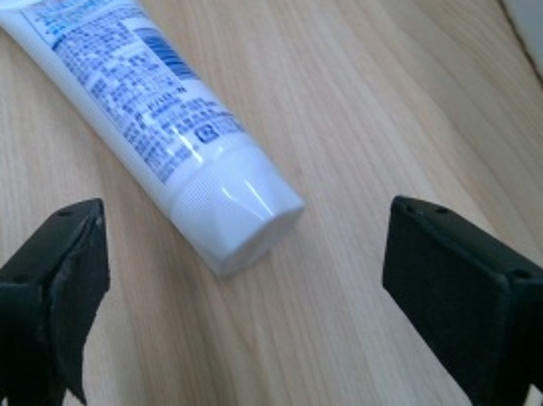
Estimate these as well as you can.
Prompt: Is the camera closer to point (107,399) than to point (61,375)?
Response: no

Prompt: Which is closer: point (35,23), point (393,123)? Tell me briefly.
Response: Of the two, point (35,23) and point (393,123), the one nearest the camera is point (35,23).

Prompt: Not the pixel distance, the real one: how far is point (61,375) from point (265,21)? Tell me briefly.
Response: Point (61,375) and point (265,21) are 180 mm apart.

Prompt: distance from camera to point (289,111)? Tell me briefly.
Response: The camera sees point (289,111) at a depth of 188 mm.

Prompt: How far off is point (261,113) from whoever took this picture? Tell me briefly.
Response: From where the picture was taken, point (261,113) is about 185 mm away.

